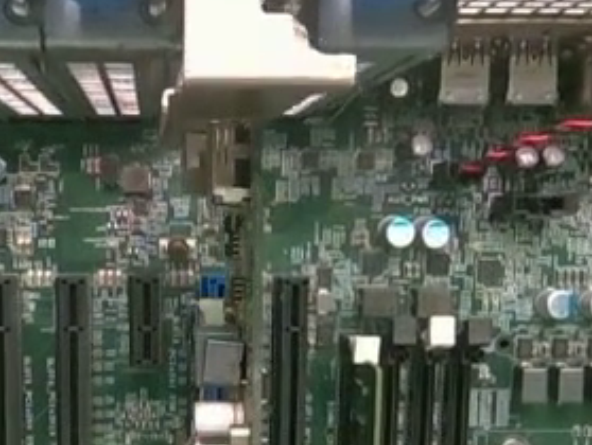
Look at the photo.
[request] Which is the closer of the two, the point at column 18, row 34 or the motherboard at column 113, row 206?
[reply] The point at column 18, row 34
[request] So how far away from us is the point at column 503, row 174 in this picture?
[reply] 24.8 centimetres
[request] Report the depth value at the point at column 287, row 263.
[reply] 24.0 centimetres
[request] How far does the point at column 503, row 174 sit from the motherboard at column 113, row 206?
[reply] 10.9 centimetres
